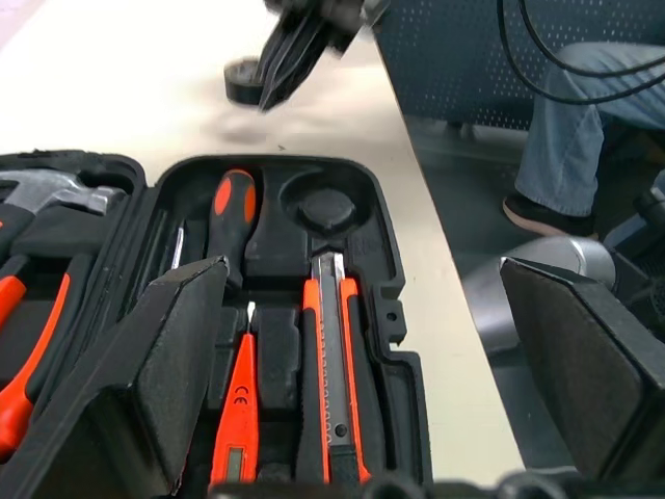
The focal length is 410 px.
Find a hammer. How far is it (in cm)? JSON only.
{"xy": [40, 189], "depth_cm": 25.0}
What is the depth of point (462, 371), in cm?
21.0
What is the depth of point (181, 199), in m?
0.259
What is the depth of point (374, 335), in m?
0.197
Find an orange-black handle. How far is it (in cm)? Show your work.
Pixel: (234, 203)
Opposite edges: (209, 223), (250, 231)
Apparent size = √((250 − 209)² + (231 − 223)²) = 42 px
Physical size ≈ 2.5 cm
Distance = focal length × physical size ÷ apparent size = 410 × 2.5 ÷ 42 = 24.4 cm
